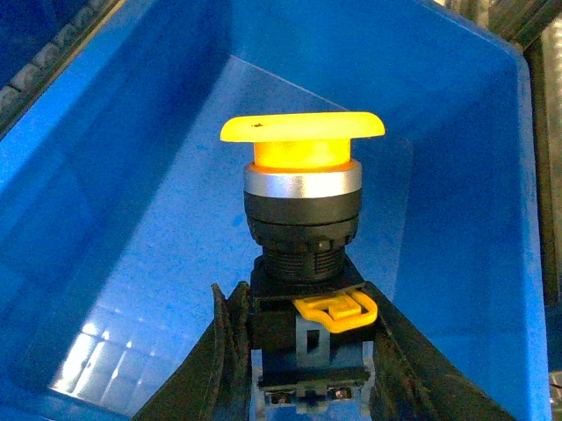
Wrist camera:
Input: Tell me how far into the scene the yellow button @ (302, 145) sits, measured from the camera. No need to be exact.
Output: approx. 7 centimeters
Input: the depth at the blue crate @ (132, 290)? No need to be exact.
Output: approx. 30 centimeters
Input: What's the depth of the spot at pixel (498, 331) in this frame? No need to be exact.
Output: approx. 24 centimeters
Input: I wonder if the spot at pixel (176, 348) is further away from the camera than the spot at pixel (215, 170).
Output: nope
